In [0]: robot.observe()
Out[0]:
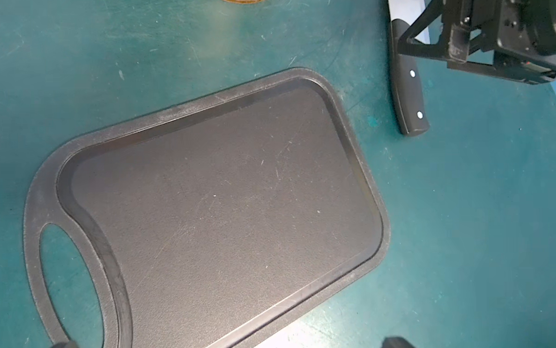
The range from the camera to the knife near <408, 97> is 0.358 m.
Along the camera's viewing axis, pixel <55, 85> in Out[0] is 0.223 m out.
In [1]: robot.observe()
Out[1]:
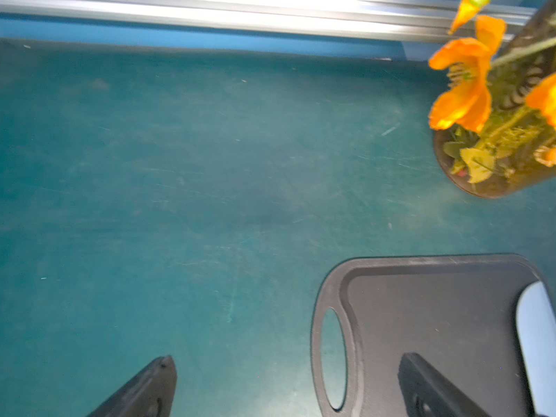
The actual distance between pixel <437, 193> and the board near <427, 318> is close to 0.154 m.
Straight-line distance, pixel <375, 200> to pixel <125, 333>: 0.323 m.
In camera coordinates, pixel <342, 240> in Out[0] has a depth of 0.317 m.
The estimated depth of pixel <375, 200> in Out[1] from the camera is 0.303 m.
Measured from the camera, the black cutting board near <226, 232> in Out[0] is 0.269 m away.
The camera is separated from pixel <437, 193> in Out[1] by 0.310 m.
